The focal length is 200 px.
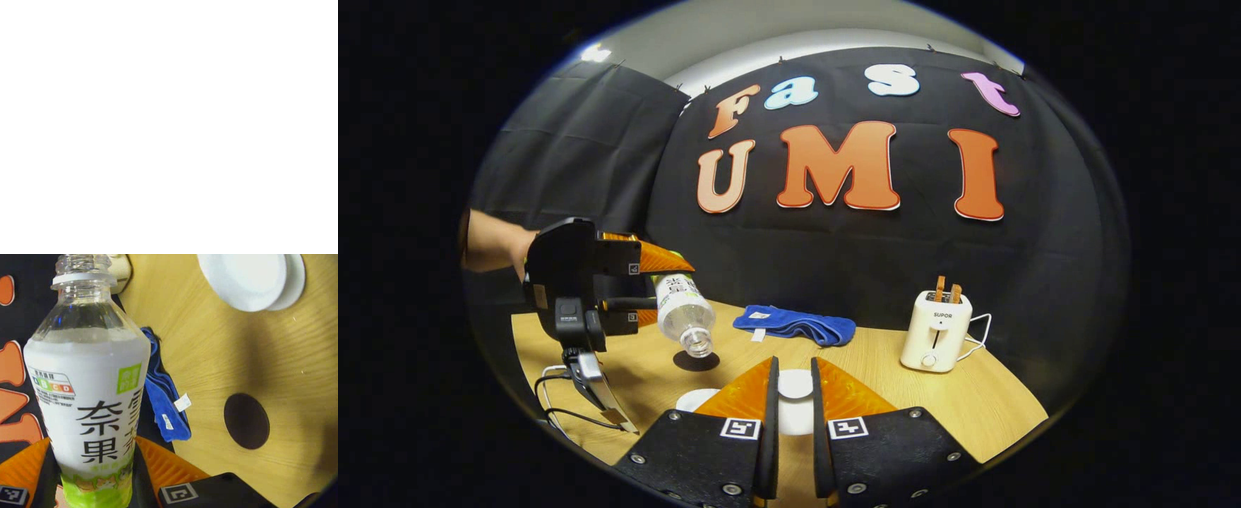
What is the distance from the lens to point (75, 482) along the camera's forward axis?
0.334 feet

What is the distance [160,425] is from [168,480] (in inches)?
17.89

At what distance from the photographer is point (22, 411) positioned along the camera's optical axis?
0.465 meters

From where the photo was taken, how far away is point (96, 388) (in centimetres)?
7.1

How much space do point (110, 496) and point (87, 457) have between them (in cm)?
5.5

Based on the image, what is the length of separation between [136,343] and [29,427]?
621mm

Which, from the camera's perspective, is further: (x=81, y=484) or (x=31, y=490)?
(x=81, y=484)

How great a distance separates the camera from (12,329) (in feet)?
1.270

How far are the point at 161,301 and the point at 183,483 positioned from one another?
35.6cm

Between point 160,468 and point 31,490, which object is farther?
point 160,468

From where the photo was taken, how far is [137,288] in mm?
430

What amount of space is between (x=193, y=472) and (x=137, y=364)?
78 mm

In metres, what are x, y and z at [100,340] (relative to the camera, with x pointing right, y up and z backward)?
(-0.025, 0.017, -0.066)

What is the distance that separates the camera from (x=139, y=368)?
0.264 feet

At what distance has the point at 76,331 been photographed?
65 mm

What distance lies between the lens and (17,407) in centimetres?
45.2

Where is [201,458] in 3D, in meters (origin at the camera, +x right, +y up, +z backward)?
(0.090, -0.195, -0.411)

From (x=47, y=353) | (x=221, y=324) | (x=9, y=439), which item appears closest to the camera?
(x=47, y=353)

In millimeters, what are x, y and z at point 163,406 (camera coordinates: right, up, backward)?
(-11, -73, -496)

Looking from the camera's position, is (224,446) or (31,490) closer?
(31,490)

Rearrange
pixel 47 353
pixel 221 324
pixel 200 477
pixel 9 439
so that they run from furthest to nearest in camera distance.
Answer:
1. pixel 9 439
2. pixel 221 324
3. pixel 200 477
4. pixel 47 353

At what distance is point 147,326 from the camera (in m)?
0.476

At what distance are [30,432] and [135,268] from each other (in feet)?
2.091
